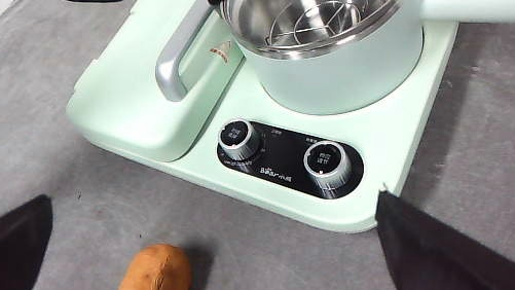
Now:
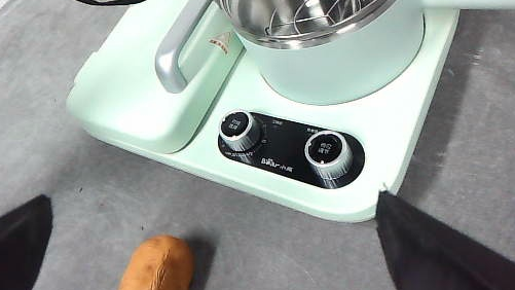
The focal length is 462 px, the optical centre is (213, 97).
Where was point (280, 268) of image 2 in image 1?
[278, 278]
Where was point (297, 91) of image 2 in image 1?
[297, 100]
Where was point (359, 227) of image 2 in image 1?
[357, 238]
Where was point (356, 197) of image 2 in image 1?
[354, 208]
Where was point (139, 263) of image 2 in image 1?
[136, 272]
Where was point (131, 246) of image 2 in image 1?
[129, 254]
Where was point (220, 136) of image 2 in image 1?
[219, 145]
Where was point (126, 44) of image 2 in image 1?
[127, 52]
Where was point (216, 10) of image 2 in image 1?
[217, 19]
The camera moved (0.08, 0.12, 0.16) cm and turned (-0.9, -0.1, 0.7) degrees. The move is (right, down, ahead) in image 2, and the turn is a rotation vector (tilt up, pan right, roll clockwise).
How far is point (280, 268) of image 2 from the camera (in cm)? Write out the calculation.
Match in image 1: (278, 278)
Lens distortion: small
Without the rotation = (278, 278) rotated by (0.9, 0.1, -0.7) degrees = (281, 269)
Disparity in x = 281 − 280 = 1 px, too small to triangulate
Depth by eye ≈ 39.3 cm
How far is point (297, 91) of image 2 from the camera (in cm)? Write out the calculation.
Match in image 1: (297, 100)
Lens distortion: small
Without the rotation = (297, 100) rotated by (0.9, 0.1, -0.7) degrees = (298, 92)
Disparity in x = 298 − 297 = 1 px, too small to triangulate
Depth by eye ≈ 40.0 cm
